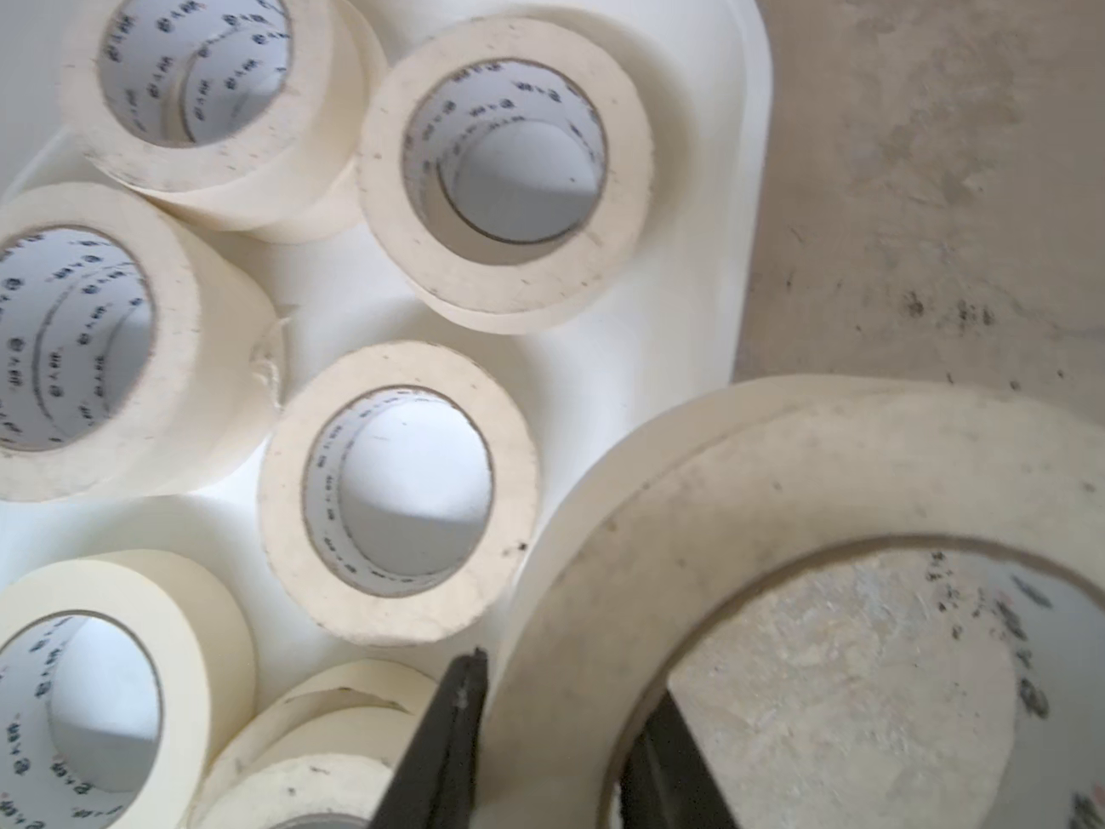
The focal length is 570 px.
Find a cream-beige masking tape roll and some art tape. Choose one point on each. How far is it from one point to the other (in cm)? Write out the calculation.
Cream-beige masking tape roll: at (94, 348), depth ≈ 28.1 cm
Art tape: at (395, 536), depth ≈ 27.0 cm
Difference in the image plane ≈ 17.2 cm
Depth difference = 28.1 − 27.0 = 1.1 cm
Straight-line distance = √(difference in the image plane² + depth difference²) = √(17.2² + 1.1²) = 17.2 cm
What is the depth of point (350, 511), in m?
0.272
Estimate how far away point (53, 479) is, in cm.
20.5
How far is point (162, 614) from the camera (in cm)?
23.1
